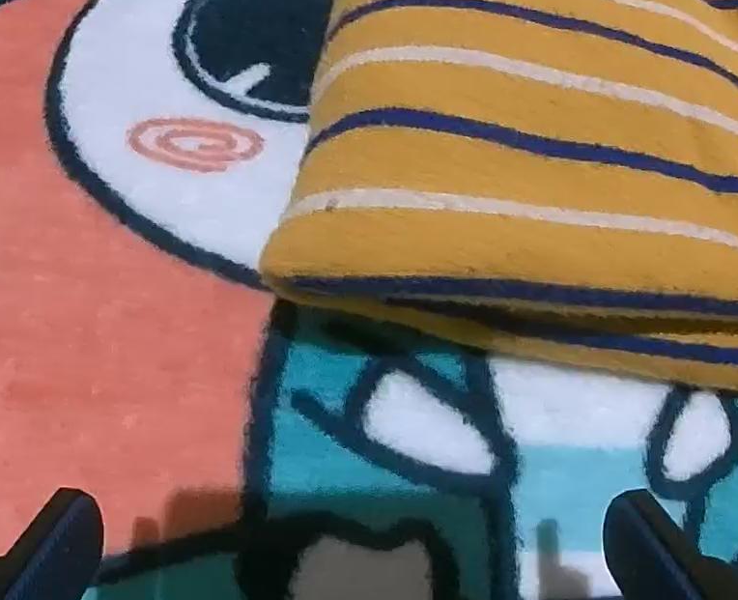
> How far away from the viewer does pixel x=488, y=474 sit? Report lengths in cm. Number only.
15.5
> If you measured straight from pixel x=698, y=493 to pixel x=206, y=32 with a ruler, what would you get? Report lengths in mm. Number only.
240
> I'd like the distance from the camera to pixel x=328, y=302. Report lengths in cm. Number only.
14.4
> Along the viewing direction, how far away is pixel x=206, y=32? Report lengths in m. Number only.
0.214
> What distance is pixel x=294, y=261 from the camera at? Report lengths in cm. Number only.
13.2
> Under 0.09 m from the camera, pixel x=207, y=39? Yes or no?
no
